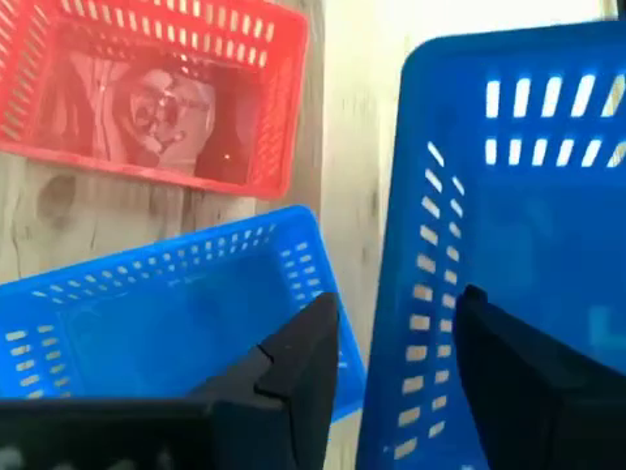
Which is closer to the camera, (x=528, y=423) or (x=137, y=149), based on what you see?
(x=528, y=423)

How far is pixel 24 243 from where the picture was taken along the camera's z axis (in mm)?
247

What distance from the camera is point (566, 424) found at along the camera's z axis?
5.5cm

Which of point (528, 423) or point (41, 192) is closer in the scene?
point (528, 423)

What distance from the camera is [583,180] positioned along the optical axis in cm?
13.5

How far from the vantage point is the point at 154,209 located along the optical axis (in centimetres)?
26.7

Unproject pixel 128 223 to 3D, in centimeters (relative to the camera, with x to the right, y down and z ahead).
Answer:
(-10.8, -0.6, 26.2)

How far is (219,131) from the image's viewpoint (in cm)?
28.4

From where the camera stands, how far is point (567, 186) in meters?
0.138

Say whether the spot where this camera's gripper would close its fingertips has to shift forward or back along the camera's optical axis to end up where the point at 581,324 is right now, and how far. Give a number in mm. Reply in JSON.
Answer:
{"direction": "forward", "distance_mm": 19}

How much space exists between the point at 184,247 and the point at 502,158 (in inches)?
6.11

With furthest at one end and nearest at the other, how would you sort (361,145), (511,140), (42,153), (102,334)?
(361,145) > (102,334) > (42,153) > (511,140)

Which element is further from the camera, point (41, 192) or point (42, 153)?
point (41, 192)

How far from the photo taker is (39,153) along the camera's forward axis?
0.693ft

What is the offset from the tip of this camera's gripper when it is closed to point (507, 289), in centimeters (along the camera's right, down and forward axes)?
(4.3, -0.1, 2.8)

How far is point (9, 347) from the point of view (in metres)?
0.198

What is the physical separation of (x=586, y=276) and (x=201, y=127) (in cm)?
23.7

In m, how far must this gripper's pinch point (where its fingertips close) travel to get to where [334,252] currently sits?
0.187

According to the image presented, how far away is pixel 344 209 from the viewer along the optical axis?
301mm

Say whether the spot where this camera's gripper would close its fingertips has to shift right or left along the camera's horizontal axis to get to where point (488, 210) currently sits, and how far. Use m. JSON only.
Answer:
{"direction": "right", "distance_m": 0.039}

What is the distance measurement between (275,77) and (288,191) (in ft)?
0.239

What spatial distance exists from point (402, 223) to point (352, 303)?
0.671ft

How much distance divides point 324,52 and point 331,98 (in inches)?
1.40

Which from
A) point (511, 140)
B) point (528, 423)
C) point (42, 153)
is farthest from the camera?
point (42, 153)

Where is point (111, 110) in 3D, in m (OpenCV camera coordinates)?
(-0.120, -0.075, 0.269)

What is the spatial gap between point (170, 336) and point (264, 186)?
104 mm

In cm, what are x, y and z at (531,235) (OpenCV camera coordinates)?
(7.4, 0.0, 13.7)
